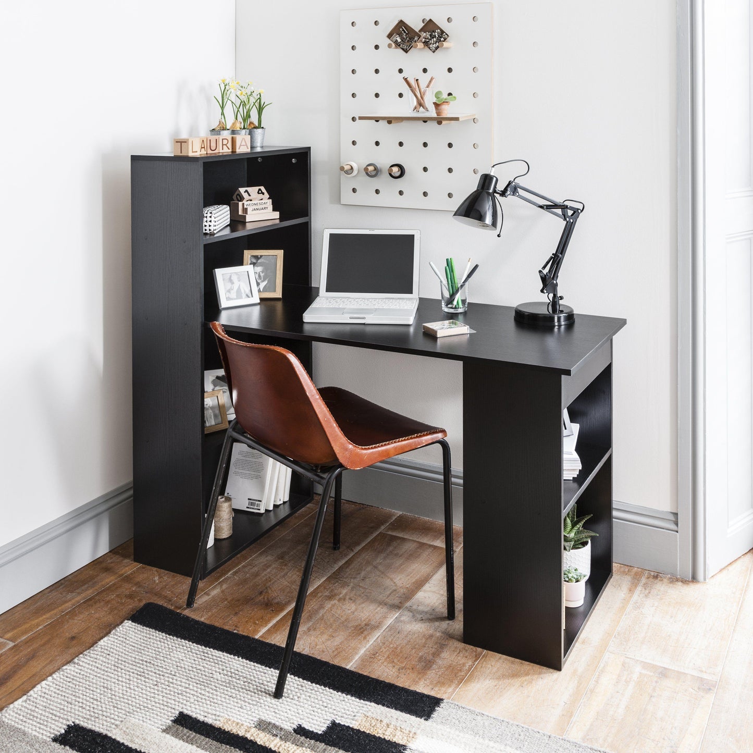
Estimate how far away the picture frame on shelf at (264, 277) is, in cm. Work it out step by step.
Edges: (263, 250), (263, 298)
Actual span across the view ≈ 14.9 cm
Span in the image = 298 - 250 = 48 px
Focal length ≈ 850 px
Distance = focal length * actual span / span in the image = 850 * 14.9 / 48 = 263.9 cm
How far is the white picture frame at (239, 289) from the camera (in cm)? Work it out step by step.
Edges: (216, 290), (256, 284)
Actual span across the view ≈ 12.0 cm
Span in the image = sqrt((256 - 216)^2 + (290 - 284)^2) = 40 px
Distance = focal length * actual span / span in the image = 850 * 12.0 / 40 = 255.0 cm
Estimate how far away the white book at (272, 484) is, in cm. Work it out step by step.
Edges: (276, 461), (269, 510)
Actual span across the view ≈ 15.8 cm
Span in the image = sqrt((276 - 269)^2 + (510 - 461)^2) = 49 px
Distance = focal length * actual span / span in the image = 850 * 15.8 / 49 = 274.1 cm
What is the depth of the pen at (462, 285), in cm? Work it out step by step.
Edges: (476, 264), (447, 305)
Actual span across the view ≈ 14.0 cm
Span in the image = sqrt((476 - 447)^2 + (305 - 264)^2) = 50 px
Distance = focal length * actual span / span in the image = 850 * 14.0 / 50 = 238.0 cm
